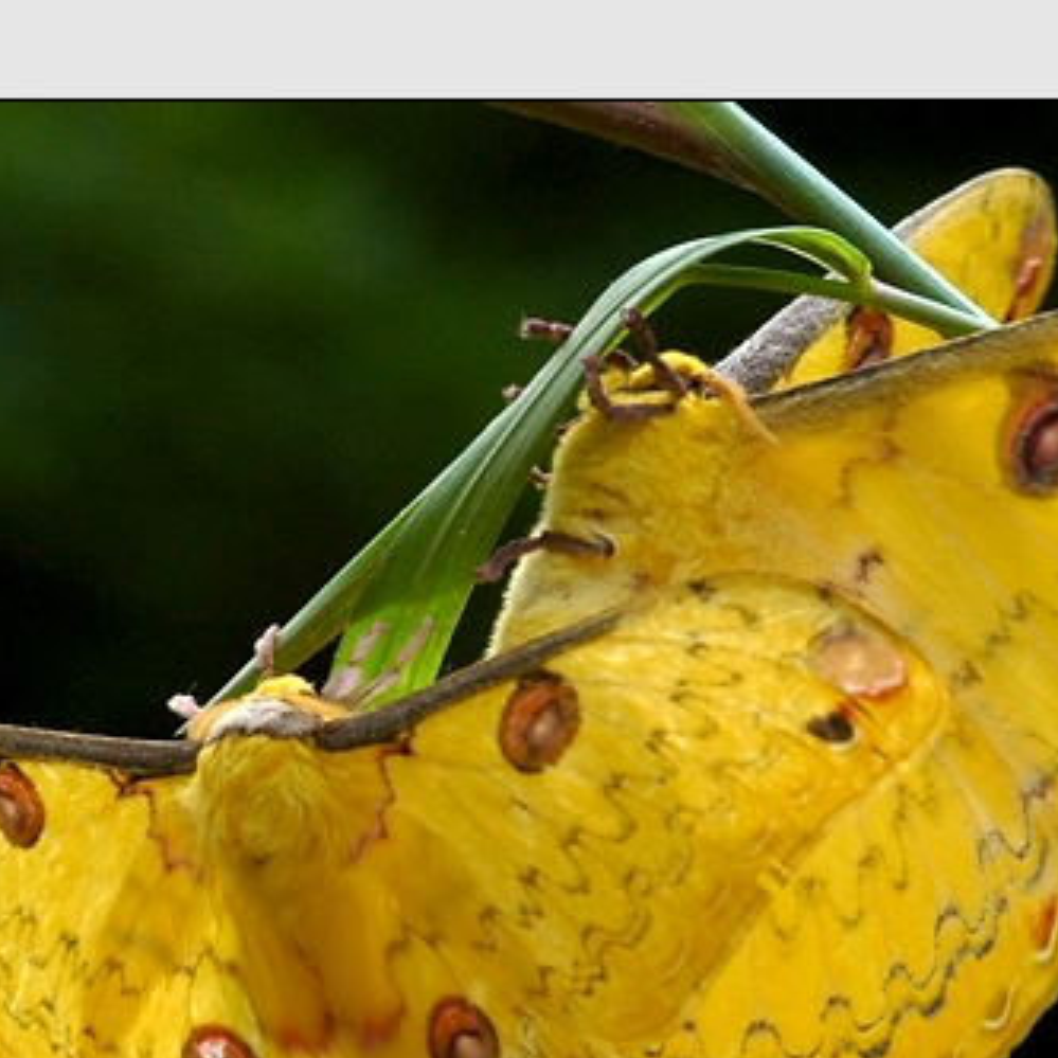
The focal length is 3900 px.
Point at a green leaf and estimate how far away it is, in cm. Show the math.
Position in the image: (503, 474)
Edges: (217, 697), (802, 227)
Span in the image = √((802 − 217)² + (697 − 227)²) = 750 px
Real span ≈ 6.7 cm
Distance from the camera = focal length × real span ÷ span in the image = 3900 × 6.7 ÷ 750 = 34.8 cm
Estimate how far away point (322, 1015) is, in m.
0.39
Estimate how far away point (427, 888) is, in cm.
37.2
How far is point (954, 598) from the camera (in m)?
0.36
